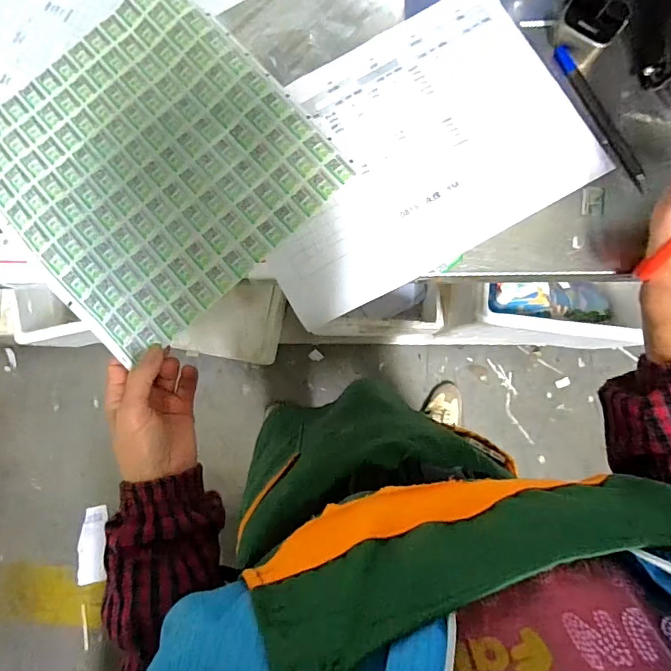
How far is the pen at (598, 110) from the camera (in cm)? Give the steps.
Opposite edges: (555, 46), (643, 188)
Actual span parallel to the image plane ≈ 14.5 cm
Span in pixels = √((643 − 555)² + (188 − 46)²) = 167 px
Focal length ≈ 450 px
Depth = focal length × actual span ÷ span in pixels = 450 × 14.5 ÷ 167 = 39.1 cm
